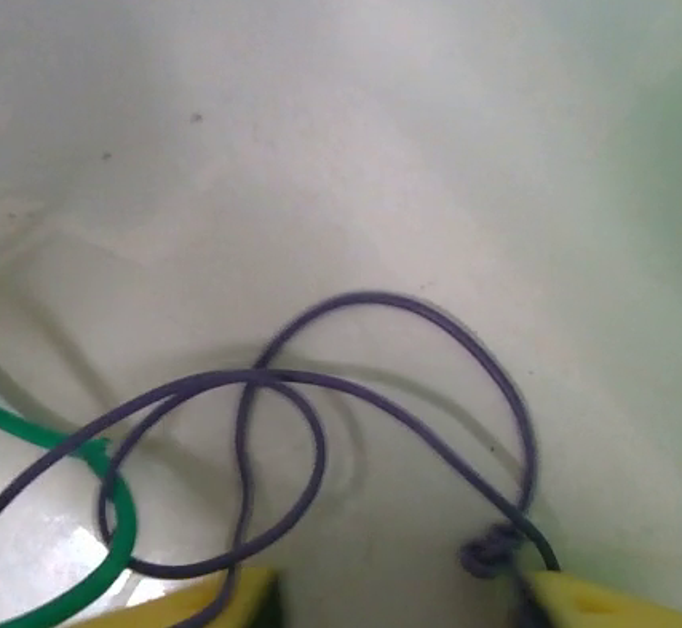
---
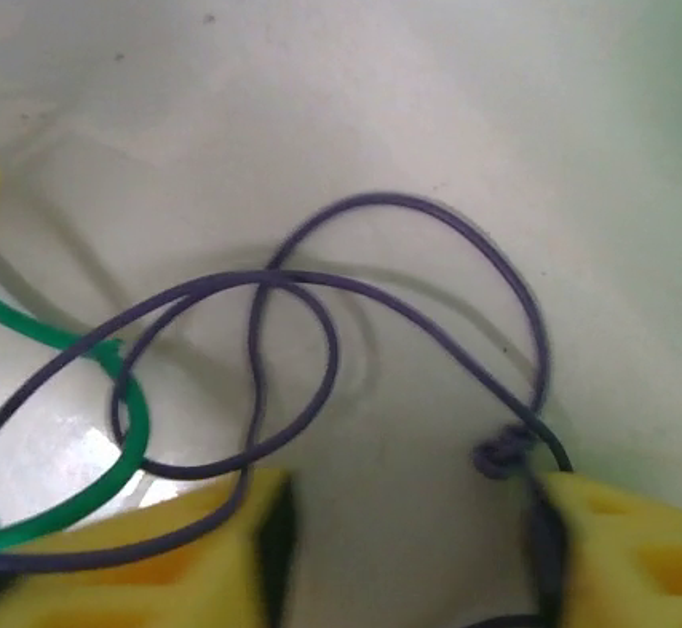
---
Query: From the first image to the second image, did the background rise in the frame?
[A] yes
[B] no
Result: A
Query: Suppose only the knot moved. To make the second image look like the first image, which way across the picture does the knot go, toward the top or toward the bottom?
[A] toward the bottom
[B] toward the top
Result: A
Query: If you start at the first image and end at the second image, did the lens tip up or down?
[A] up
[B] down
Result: B
